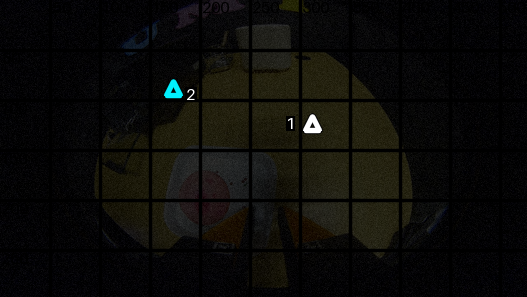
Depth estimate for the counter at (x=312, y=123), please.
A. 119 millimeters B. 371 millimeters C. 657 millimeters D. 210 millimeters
D
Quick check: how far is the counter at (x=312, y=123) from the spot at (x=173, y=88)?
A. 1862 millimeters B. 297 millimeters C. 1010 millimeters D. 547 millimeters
B
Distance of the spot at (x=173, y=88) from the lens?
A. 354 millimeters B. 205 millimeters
B
